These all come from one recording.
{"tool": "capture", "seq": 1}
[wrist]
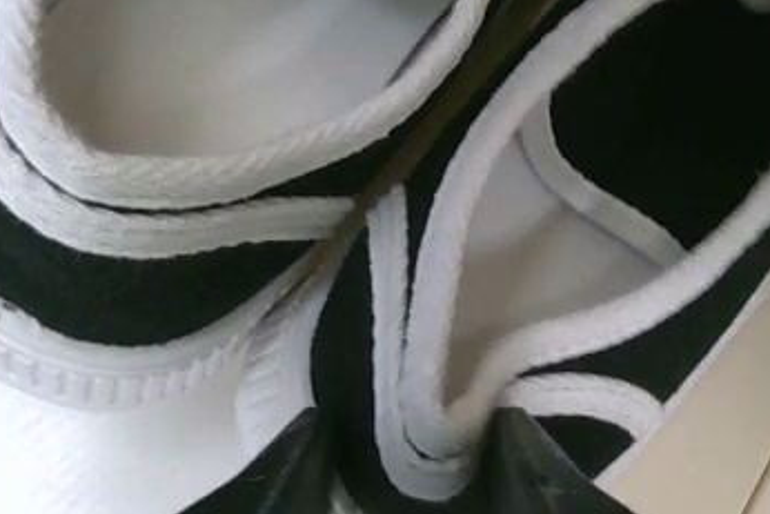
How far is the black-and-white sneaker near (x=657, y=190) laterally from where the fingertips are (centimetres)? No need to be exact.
5 centimetres right
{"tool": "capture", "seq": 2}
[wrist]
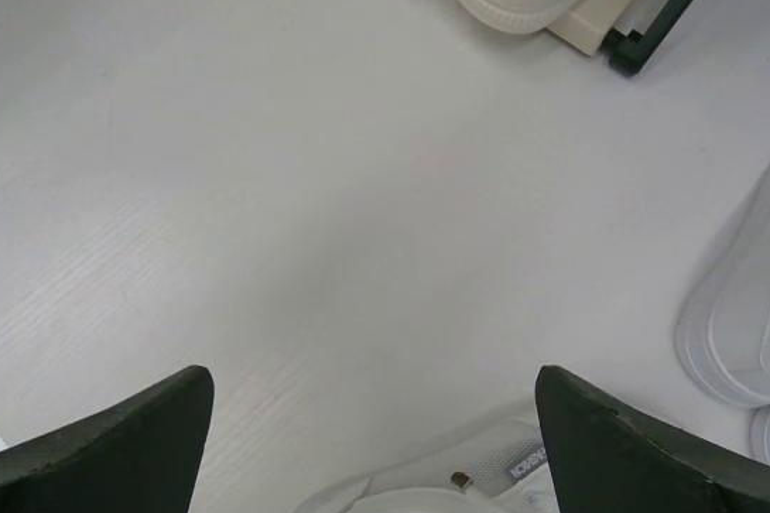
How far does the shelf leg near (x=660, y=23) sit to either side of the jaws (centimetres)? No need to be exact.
19 centimetres right
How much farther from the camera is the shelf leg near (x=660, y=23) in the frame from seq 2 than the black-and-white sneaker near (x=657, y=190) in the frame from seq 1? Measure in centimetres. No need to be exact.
18 centimetres
